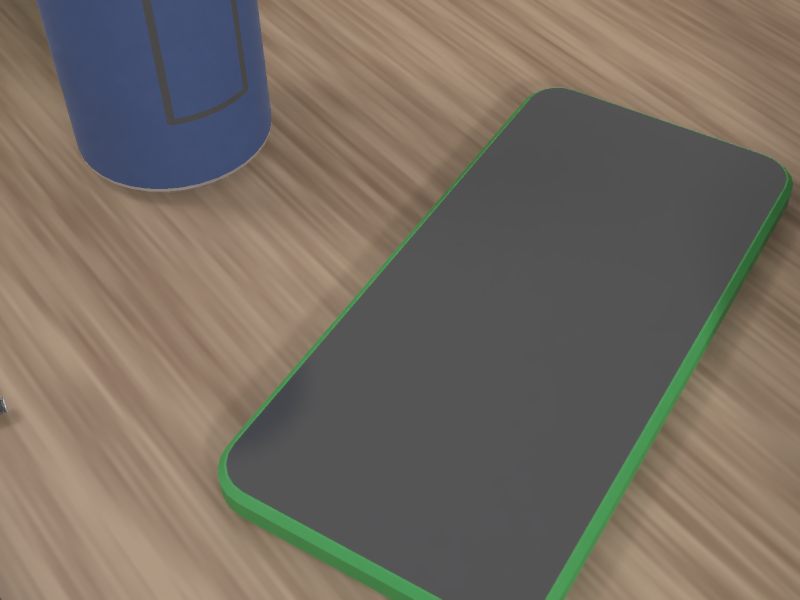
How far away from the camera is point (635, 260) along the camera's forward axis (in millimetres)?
277

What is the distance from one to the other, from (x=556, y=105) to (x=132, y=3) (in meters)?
0.118

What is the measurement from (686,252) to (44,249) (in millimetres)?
159

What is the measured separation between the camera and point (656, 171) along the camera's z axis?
29.8 cm

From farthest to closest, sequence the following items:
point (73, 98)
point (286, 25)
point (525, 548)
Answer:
point (286, 25) > point (73, 98) > point (525, 548)

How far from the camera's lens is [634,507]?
0.240 metres

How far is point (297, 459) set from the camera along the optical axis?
240 millimetres

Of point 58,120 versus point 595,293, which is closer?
point 595,293

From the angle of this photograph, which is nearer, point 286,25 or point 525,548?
point 525,548

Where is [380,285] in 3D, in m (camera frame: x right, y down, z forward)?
(-0.005, -0.003, 0.273)

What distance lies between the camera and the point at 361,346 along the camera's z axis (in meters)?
0.260

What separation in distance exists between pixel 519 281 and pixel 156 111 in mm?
97

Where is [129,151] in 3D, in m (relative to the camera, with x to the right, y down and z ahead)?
(-0.068, -0.037, 0.294)

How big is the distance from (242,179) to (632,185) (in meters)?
0.102

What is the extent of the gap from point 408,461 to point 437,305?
1.72 inches

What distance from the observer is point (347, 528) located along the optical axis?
0.750 ft

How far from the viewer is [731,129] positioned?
12.68 inches

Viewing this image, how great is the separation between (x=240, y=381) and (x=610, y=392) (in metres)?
0.083

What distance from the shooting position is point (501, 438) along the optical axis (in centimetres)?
24.3

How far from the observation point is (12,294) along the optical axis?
285 millimetres

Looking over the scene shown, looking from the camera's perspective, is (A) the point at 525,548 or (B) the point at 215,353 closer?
(A) the point at 525,548

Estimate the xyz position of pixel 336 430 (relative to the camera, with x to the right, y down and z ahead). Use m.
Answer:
(-0.013, 0.027, 0.245)

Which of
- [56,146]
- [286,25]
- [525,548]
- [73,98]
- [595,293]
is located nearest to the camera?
[525,548]
